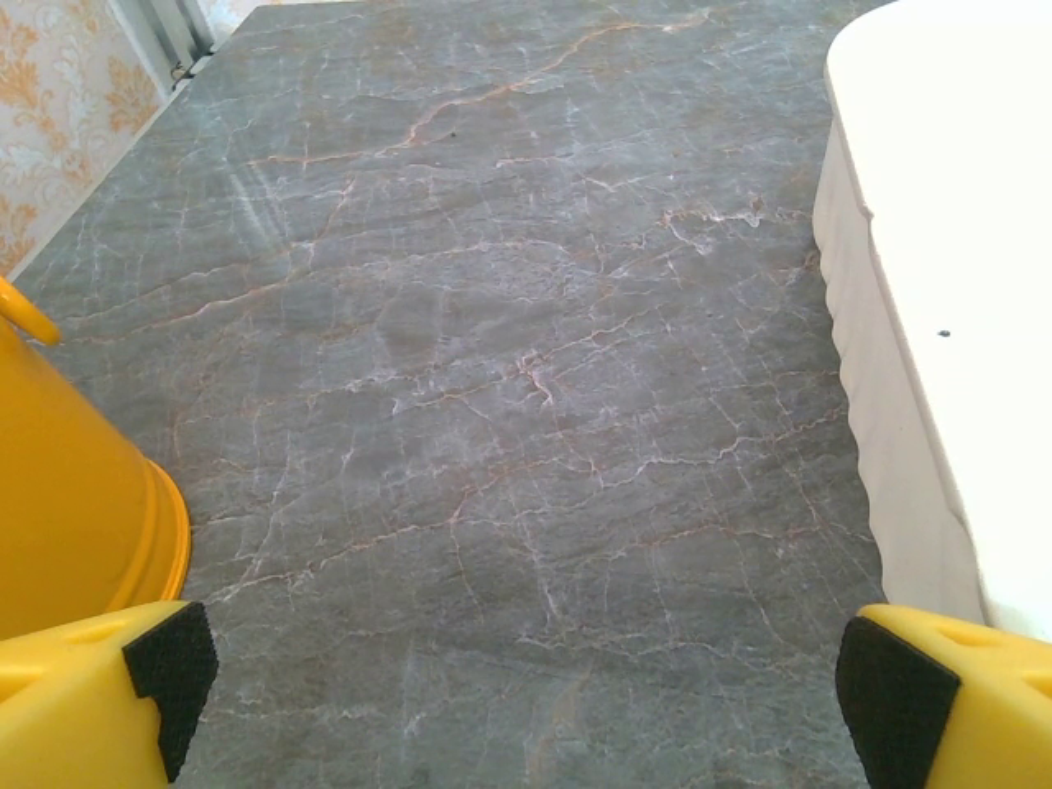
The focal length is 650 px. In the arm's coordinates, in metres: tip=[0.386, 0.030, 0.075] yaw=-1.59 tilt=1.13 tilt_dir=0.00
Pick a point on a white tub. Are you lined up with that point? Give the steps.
White tub: pixel (937, 329)
Spot straight below the gripper: (546, 733)
Offset right in the picture ≈ 0.079 m
Offset up in the picture ≈ 0.054 m
Picture right, in the arm's axes = (cos(yaw), sin(yaw)) = (cos(-1.59), sin(-1.59)) = (-0.019, -1.000)
Picture up, in the arm's axes = (-sin(yaw), cos(yaw)) = (1.000, -0.019)
Move = offset right * picture right + offset up * picture up = 0.079 * (-0.019, -1.000) + 0.054 * (1.000, -0.019) = (0.052, -0.080) m
Target = tip + move = (0.386, 0.030) + (0.052, -0.080) = (0.438, -0.050) m
Length of the move = sqrt(0.052^2 + (-0.080)^2) = 0.095 m
Lined up (within 0.02 m)? 0.095 >= 0.02, so no
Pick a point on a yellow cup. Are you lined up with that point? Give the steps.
Yellow cup: pixel (66, 493)
Spot straight below the gripper: (546, 733)
Offset right in the picture ≈ -0.101 m
Offset up in the picture ≈ 0.039 m
Picture right, in the arm's axes = (cos(yaw), sin(yaw)) = (cos(-1.59), sin(-1.59)) = (-0.019, -1.000)
Picture up, in the arm's axes = (-sin(yaw), cos(yaw)) = (1.000, -0.019)
Move = offset right * picture right + offset up * picture up = -0.101 * (-0.019, -1.000) + 0.039 * (1.000, -0.019) = (0.041, 0.100) m
Target = tip + move = (0.386, 0.030) + (0.041, 0.100) = (0.427, 0.130) m
Length of the move = sqrt(0.041^2 + 0.100^2) = 0.108 m
Lined up (within 0.02 m)? 0.108 >= 0.02, so no
